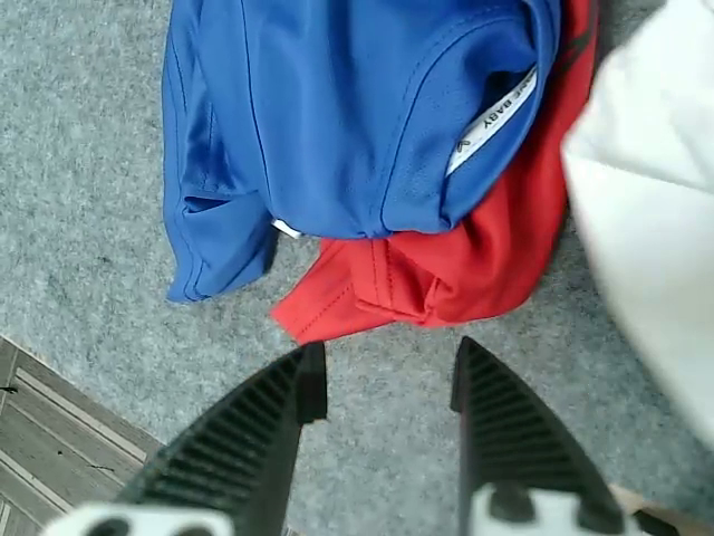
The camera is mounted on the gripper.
Query: How long would a straight line from the blue shirt near x=335, y=111 to the red shirt near x=447, y=278 be? Use centimeters.
Result: 7.0 cm.
Query: How long would a straight line from the spot at x=634, y=487 to the spot at x=625, y=303 be? Use centimeters.
Result: 6.9 cm.
Query: How long would a straight line from the spot at x=44, y=302 to the spot at x=395, y=73 be? Use centimeters.
Result: 25.7 cm.
Query: How long would a straight line from the spot at x=563, y=161 to the spot at x=235, y=351 be? Use centimeters.
Result: 17.5 cm.
Query: If you measured from the camera, would the spot at x=625, y=303 or the spot at x=44, y=302 be closer?
Result: The spot at x=625, y=303.
Query: Farther one, the red shirt near x=447, y=278 or the spot at x=235, y=351?
Result: The spot at x=235, y=351.
Query: i need the depth for the blue shirt near x=335, y=111
Use centimeters.
Result: 17.6 cm.
